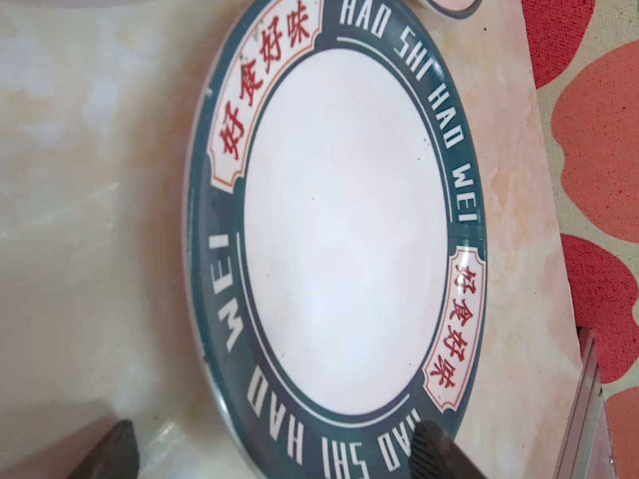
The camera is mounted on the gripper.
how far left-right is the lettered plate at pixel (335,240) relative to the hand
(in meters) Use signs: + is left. -0.024
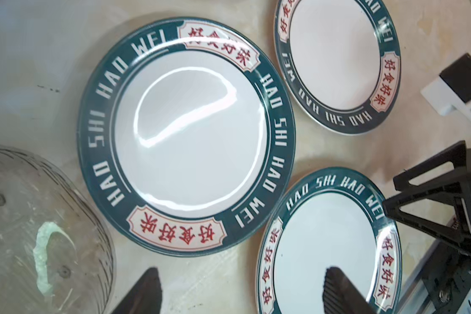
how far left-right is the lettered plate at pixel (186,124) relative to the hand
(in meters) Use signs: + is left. 0.046
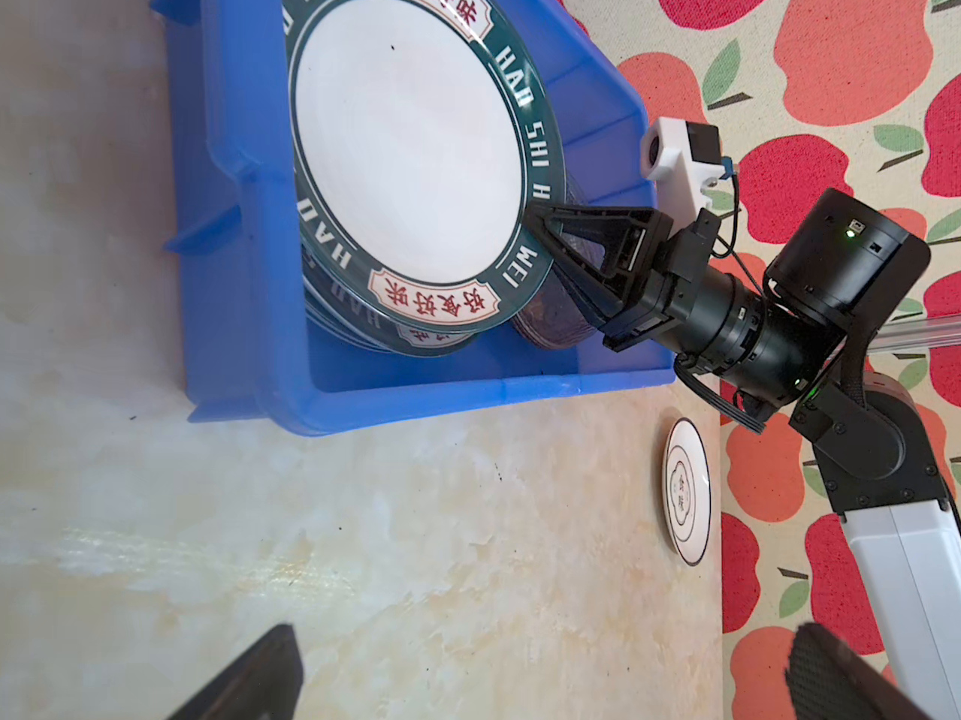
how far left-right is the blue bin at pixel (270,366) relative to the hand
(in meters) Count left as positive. 0.081
